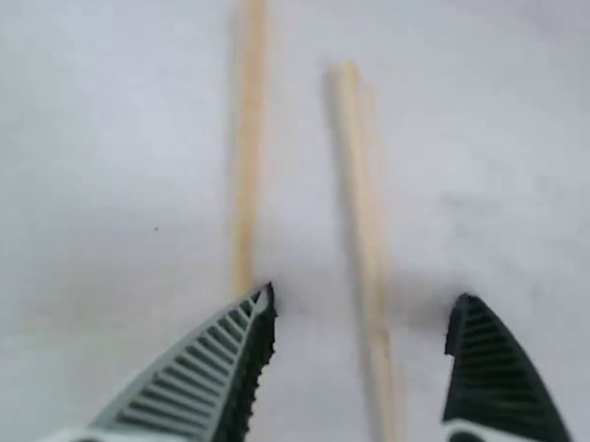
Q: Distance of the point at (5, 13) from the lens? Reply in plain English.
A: From the lens, the point at (5, 13) is about 11.2 cm away.
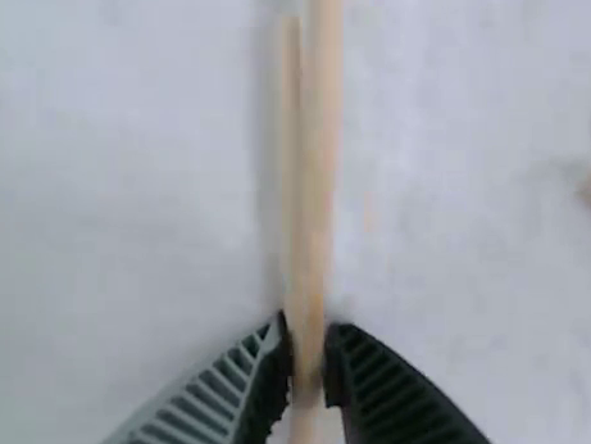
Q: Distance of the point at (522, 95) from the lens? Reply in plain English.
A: From the lens, the point at (522, 95) is about 11.2 cm away.
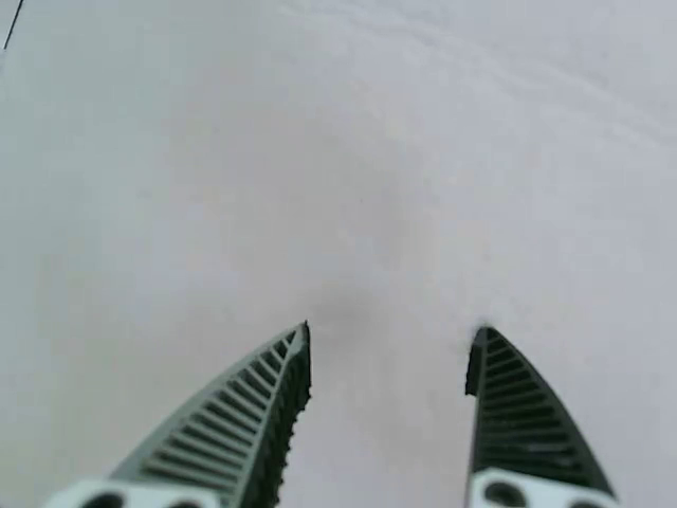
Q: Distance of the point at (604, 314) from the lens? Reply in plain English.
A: From the lens, the point at (604, 314) is about 16.2 cm away.
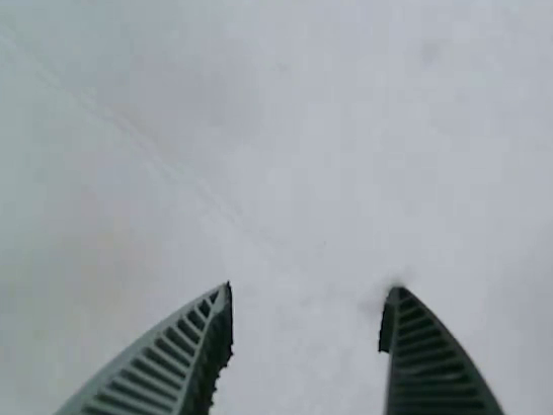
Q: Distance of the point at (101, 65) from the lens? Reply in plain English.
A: From the lens, the point at (101, 65) is about 26.7 cm away.
